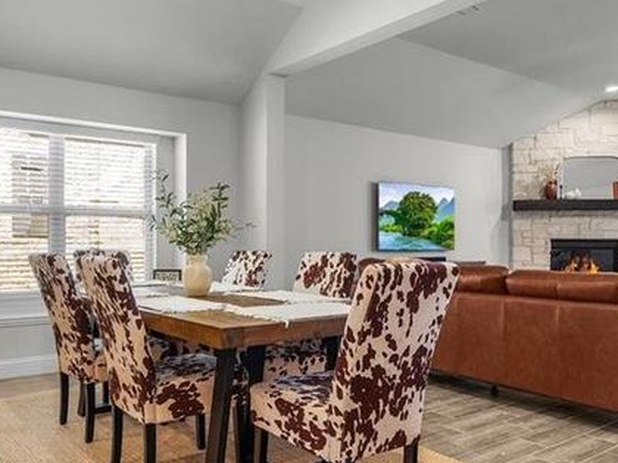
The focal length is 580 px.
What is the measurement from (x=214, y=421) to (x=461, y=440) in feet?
4.96

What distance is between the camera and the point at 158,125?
15.8ft

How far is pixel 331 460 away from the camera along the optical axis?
186 centimetres

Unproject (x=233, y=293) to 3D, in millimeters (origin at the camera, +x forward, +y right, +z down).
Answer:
(3086, -420, 334)

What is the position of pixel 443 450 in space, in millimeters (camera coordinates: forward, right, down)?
(2875, 634, 1063)

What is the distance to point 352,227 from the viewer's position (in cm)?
622

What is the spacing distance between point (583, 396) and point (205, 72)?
11.4ft

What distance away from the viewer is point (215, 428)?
2.08 meters

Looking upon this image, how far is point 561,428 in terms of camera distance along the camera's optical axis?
10.8 feet

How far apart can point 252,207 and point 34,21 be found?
2184mm

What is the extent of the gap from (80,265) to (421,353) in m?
1.34

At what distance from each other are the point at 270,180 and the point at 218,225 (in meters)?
2.08

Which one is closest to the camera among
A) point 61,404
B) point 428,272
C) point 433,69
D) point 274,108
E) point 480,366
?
point 428,272

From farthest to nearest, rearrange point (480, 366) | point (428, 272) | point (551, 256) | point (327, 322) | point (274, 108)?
point (551, 256), point (274, 108), point (480, 366), point (327, 322), point (428, 272)

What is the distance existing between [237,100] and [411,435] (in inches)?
149

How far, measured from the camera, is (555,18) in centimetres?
497

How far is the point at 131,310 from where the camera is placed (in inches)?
81.6

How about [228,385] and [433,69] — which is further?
[433,69]

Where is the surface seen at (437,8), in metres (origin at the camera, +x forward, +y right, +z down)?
(3.53, 0.73, -1.30)

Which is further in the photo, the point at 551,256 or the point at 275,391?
the point at 551,256

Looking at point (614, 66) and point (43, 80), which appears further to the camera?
point (614, 66)

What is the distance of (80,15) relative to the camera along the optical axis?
12.5ft

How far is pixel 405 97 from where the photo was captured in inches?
240
